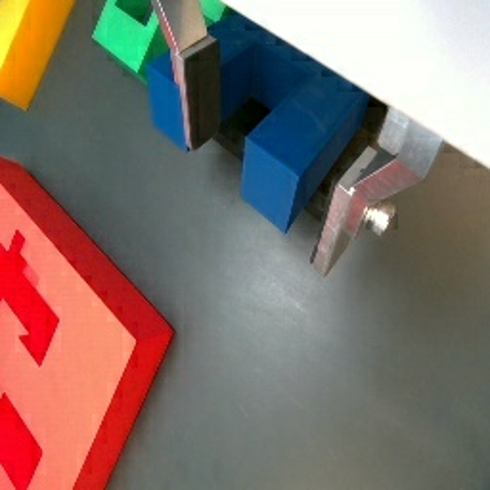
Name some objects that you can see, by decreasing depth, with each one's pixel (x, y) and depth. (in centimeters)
1. green plastic block: [131, 31]; 25.2 cm
2. red board: [81, 349]; 21.5 cm

